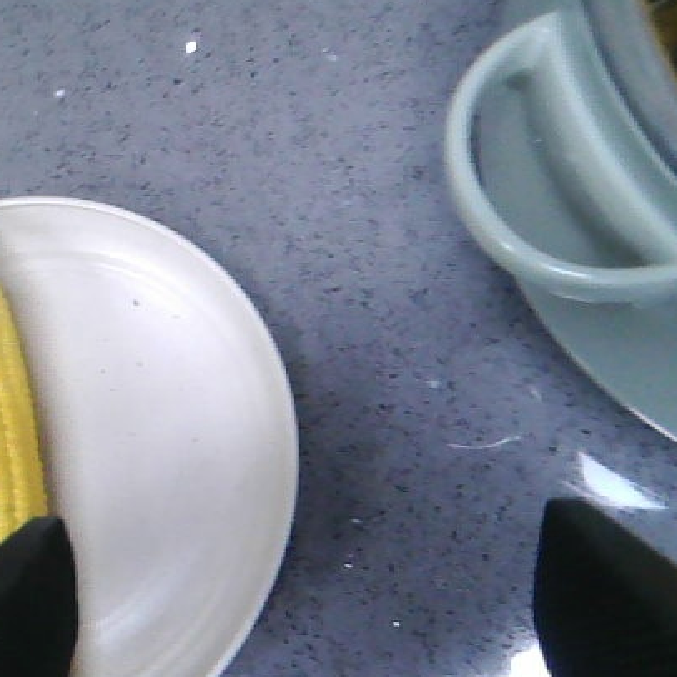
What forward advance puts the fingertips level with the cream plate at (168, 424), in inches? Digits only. 6.8
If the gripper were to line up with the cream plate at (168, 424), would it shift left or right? left
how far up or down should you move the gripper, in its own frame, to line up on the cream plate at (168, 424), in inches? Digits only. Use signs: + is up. -2.5
